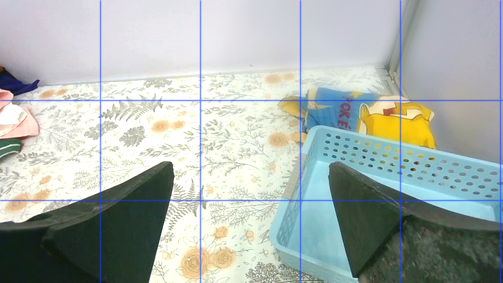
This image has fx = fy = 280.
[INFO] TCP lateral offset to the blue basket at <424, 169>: Right: 0.26 m
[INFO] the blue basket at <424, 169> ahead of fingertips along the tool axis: 0.14 m
